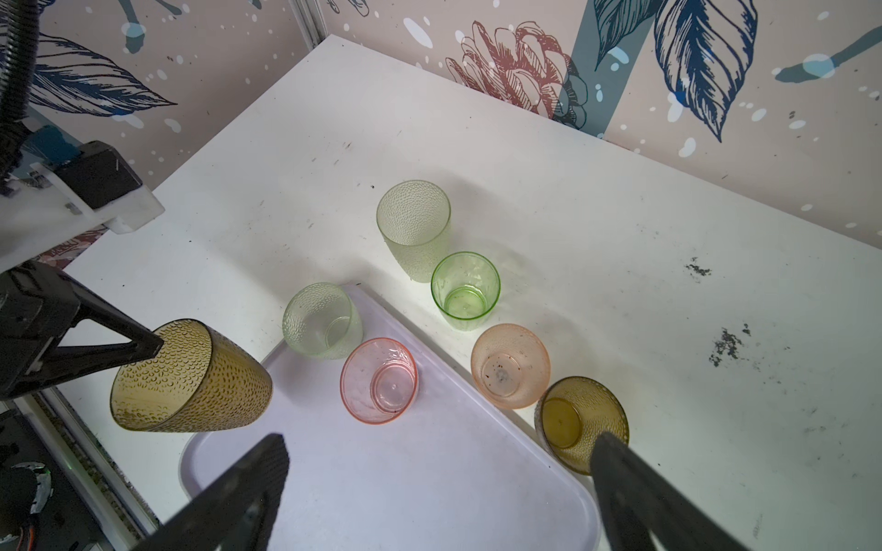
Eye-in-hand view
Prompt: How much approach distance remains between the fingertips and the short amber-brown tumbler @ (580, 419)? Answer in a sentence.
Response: It's 16.7 cm.

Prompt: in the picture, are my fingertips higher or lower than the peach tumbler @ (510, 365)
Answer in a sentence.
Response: The fingertips are lower in the picture.

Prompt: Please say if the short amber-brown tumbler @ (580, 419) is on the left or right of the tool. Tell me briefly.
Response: Confirmed: right.

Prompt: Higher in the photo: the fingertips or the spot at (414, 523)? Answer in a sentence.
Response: In the photo, the fingertips appear higher than the spot at (414, 523).

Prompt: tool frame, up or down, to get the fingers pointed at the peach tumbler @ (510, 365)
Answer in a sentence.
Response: In the gripper's own frame, the vertical direction toward the peach tumbler @ (510, 365) is down.

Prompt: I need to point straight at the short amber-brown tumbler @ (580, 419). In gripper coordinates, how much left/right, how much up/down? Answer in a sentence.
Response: The gripper should go 15.4 cm to the right and 19.6 cm down.

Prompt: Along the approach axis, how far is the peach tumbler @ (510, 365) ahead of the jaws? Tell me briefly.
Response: 21.4 cm along the approach axis.

